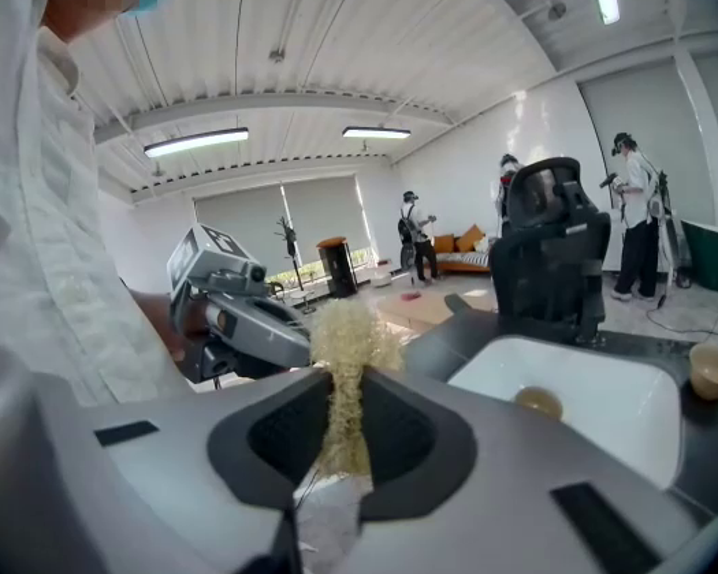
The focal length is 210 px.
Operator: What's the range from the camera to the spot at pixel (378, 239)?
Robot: Approx. 4.32 meters
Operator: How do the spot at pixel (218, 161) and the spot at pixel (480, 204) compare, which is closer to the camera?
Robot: The spot at pixel (218, 161)
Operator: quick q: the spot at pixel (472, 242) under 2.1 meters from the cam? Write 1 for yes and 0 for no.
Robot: 0
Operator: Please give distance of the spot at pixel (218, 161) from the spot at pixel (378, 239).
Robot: Approx. 3.37 meters
